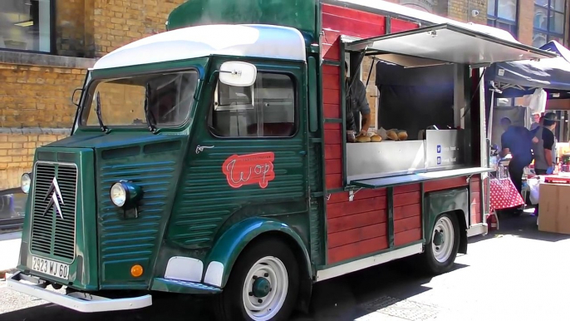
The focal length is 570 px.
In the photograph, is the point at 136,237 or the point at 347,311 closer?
the point at 136,237

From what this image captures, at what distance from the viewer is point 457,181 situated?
6512 millimetres

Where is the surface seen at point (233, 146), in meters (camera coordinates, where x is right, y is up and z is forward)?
(-0.38, 0.10, 4.23)

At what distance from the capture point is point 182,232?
13.1 feet

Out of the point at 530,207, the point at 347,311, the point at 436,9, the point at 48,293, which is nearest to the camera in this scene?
the point at 48,293

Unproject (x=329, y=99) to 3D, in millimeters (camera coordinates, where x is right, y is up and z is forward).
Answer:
(378, 520, 4887)

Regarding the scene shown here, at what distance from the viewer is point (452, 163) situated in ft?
22.2

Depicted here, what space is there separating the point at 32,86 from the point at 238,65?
5306mm

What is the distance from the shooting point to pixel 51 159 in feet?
13.6

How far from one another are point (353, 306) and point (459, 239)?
6.75ft

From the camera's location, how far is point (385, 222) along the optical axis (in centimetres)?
550

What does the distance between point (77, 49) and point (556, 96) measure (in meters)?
9.89

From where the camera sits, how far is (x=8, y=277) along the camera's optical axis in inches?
169

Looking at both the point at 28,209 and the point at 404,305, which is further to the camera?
the point at 404,305

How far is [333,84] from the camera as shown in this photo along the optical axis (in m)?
4.92

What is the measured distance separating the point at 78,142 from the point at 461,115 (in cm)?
463

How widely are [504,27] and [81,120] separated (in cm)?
1617

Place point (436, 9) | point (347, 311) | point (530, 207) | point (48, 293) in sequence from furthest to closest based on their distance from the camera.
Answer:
point (436, 9)
point (530, 207)
point (347, 311)
point (48, 293)

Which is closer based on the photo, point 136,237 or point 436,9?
point 136,237

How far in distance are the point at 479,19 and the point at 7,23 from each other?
12.7 meters

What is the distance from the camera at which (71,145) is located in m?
4.06

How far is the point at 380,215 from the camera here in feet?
17.8

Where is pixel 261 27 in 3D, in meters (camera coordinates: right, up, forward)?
(-0.19, 1.04, 4.52)
